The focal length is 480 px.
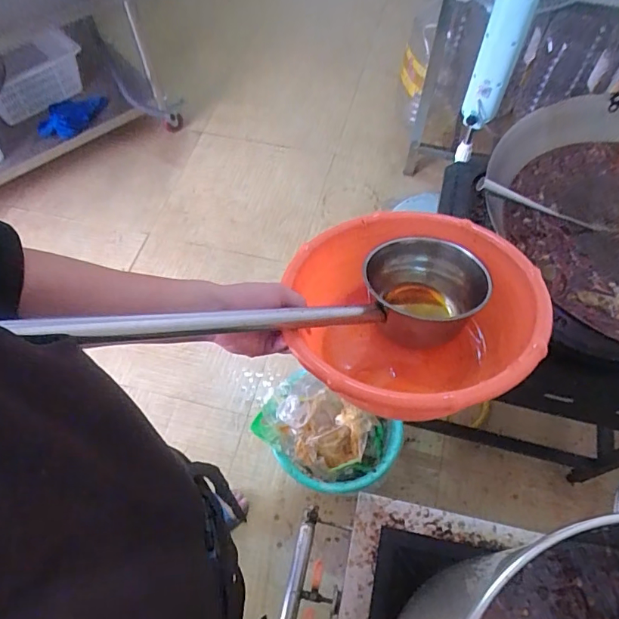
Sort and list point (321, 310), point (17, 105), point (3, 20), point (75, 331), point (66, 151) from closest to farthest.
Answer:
point (75, 331)
point (321, 310)
point (3, 20)
point (17, 105)
point (66, 151)

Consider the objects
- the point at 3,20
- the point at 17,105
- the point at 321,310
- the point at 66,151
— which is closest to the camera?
the point at 321,310

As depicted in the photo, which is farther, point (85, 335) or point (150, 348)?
point (150, 348)

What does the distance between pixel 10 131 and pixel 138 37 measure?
0.528 meters

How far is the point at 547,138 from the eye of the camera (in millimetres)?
795

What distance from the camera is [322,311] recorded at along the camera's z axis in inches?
21.19

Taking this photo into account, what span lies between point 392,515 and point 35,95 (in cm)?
136.6

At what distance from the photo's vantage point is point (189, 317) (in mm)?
450

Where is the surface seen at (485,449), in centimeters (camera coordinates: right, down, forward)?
(46.3, 36.9, 125.8)

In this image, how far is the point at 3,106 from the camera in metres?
1.339

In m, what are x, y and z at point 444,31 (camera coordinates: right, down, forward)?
(0.265, -0.548, 0.968)

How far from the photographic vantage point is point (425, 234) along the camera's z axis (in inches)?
23.99

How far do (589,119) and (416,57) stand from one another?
42.3cm

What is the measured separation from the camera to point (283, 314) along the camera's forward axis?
0.513 metres

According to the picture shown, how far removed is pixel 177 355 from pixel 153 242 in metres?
0.424

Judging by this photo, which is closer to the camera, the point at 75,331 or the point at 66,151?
the point at 75,331

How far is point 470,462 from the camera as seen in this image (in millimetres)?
1273

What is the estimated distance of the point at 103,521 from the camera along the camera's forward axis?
0.917 ft

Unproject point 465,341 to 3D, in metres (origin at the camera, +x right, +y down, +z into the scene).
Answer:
(0.193, 0.041, 0.596)

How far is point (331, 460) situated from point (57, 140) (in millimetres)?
1243

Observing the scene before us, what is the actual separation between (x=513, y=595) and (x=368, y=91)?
3.548ft

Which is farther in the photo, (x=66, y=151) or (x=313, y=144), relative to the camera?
(x=66, y=151)

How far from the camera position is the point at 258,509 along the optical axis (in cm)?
132.3
